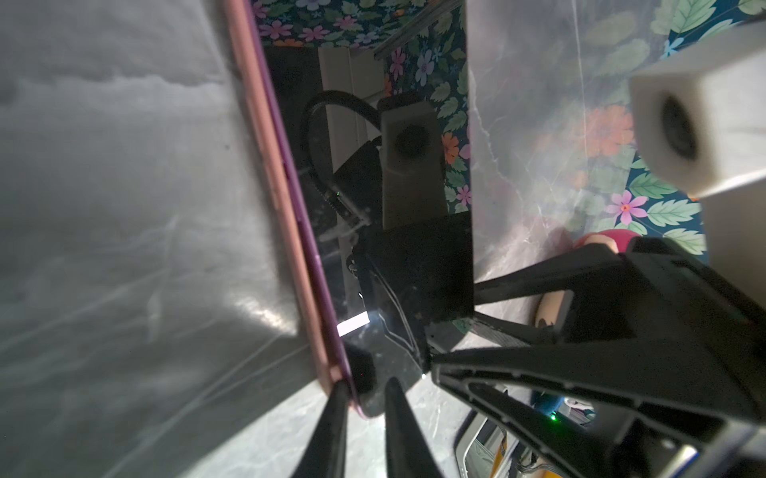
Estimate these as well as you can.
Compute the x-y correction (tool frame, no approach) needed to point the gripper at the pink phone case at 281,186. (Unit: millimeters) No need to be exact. 23 millimetres to the left, then 67 millimetres up
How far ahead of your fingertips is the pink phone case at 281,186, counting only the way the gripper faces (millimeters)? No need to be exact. 12 millimetres
